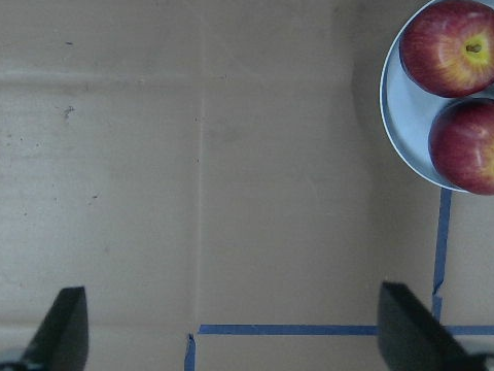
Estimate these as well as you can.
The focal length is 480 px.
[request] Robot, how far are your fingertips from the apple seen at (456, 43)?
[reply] 29.6 centimeters.
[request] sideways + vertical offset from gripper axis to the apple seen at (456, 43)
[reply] Right 18.4 centimeters; up 9.5 centimeters.
